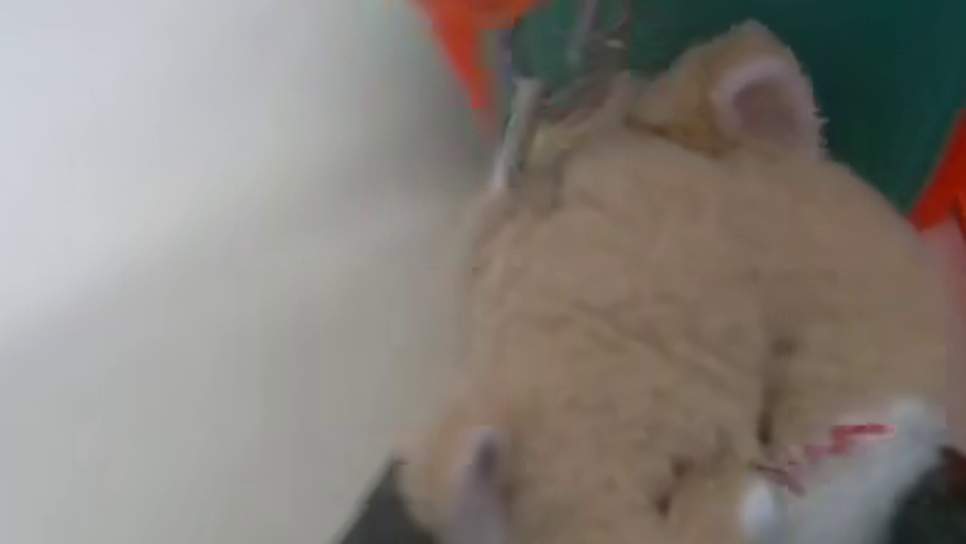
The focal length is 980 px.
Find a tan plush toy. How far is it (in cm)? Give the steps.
Pixel: (678, 537)
Edge pixels: (410, 447), (891, 536)
Size in pixels = √((891 - 410)² + (536 - 447)²) = 489 px
Real size ≈ 3.9 cm
Distance = focal length · real size / size in pixels = 980 · 3.9 / 489 = 7.8 cm
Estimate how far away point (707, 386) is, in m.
0.079
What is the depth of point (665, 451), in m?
0.077
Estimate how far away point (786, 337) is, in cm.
8.4
